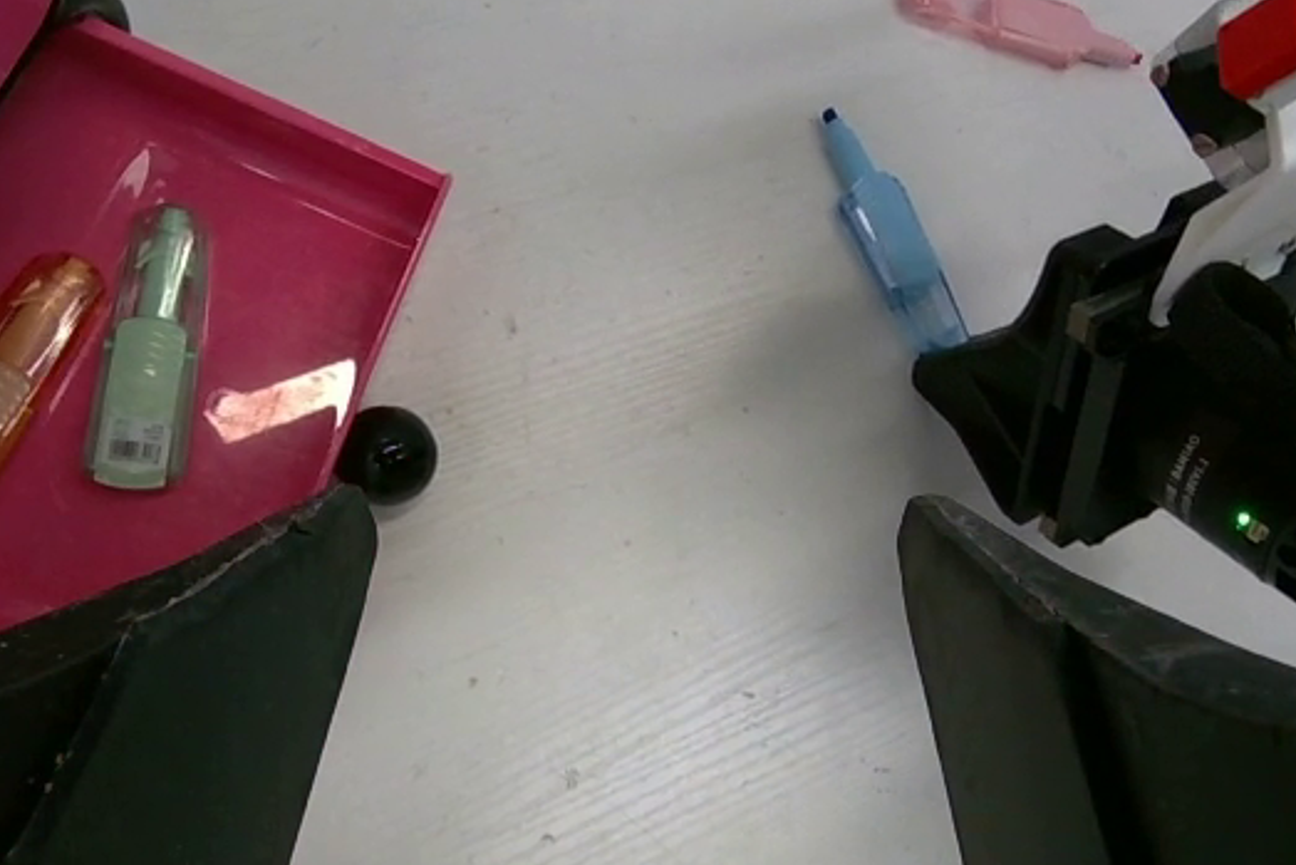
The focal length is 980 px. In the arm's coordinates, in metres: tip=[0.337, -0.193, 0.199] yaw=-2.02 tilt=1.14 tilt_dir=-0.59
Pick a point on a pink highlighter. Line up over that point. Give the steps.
Pink highlighter: pixel (1007, 18)
Where the gripper would land: (485, 578)
Offset right in the image: about 0.205 m
Offset up in the image: about 0.236 m
Image right, in the arm's axes = (cos(yaw), sin(yaw)) = (cos(-2.02), sin(-2.02)) = (-0.434, -0.901)
Image up, in the arm's axes = (-sin(yaw), cos(yaw)) = (0.901, -0.434)
Move = offset right * image right + offset up * image up = 0.205 * (-0.434, -0.901) + 0.236 * (0.901, -0.434) = (0.124, -0.287) m
Target = tip + move = (0.337, -0.193) + (0.124, -0.287) = (0.461, -0.480) m
Length of the move = sqrt(0.124^2 + (-0.287)^2) = 0.313 m
Lined up before the move (within 0.02 m)? 0.313 >= 0.02, so no
